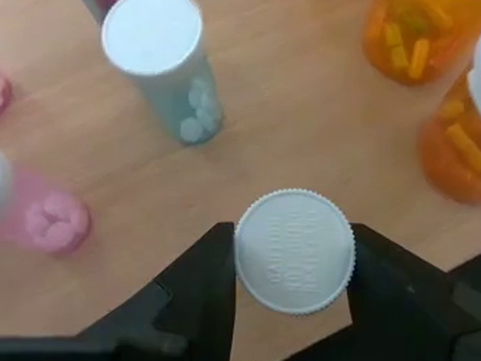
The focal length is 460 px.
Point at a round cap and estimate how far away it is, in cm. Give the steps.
Location: (294, 241)
Edges: (294, 189), (294, 313)
Apparent size = 313 - 189 = 124 px
Actual size ≈ 2.4 cm
Distance from the camera = focal length · actual size / apparent size = 460 · 2.4 / 124 = 8.9 cm
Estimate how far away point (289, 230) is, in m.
0.092
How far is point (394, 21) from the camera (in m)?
0.146
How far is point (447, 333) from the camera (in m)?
0.060
